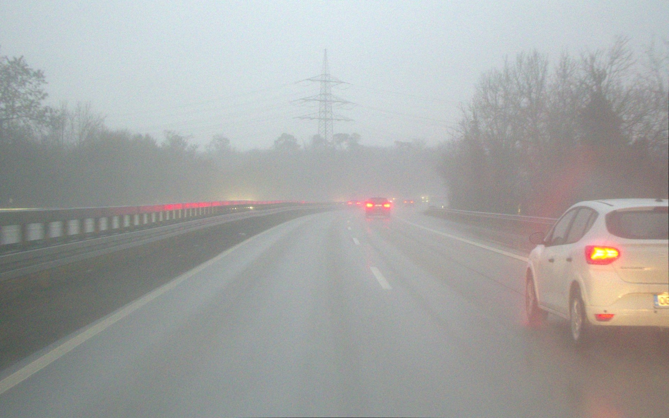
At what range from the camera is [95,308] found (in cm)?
1513

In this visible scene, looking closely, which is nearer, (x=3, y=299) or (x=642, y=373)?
(x=642, y=373)

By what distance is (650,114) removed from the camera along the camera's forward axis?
10141mm

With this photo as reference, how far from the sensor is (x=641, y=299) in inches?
396

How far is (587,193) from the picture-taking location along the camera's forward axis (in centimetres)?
1015

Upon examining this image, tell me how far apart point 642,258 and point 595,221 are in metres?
0.63

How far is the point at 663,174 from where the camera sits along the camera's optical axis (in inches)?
400

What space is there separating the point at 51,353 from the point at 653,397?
5.38 meters

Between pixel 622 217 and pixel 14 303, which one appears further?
pixel 14 303

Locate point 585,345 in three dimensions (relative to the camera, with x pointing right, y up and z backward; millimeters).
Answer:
(2163, -1190, -10183)

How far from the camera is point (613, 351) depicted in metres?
10.2

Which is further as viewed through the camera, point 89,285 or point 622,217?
point 89,285

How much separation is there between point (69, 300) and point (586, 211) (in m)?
8.15

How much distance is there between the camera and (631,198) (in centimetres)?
1023

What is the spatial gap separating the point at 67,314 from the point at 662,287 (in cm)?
723

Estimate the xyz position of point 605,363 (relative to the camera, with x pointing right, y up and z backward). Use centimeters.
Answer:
(230, -133, -1008)

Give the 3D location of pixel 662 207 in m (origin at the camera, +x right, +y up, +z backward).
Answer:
(2.86, -0.03, -10.33)

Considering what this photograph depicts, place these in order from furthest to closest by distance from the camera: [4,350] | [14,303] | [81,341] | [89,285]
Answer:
1. [89,285]
2. [14,303]
3. [81,341]
4. [4,350]

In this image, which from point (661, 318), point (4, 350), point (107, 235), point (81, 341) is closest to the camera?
point (661, 318)

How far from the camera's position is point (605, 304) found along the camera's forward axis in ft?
34.0

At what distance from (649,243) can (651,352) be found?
0.93 m

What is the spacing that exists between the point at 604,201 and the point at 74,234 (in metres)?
11.0

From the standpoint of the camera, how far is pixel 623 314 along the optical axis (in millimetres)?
10181
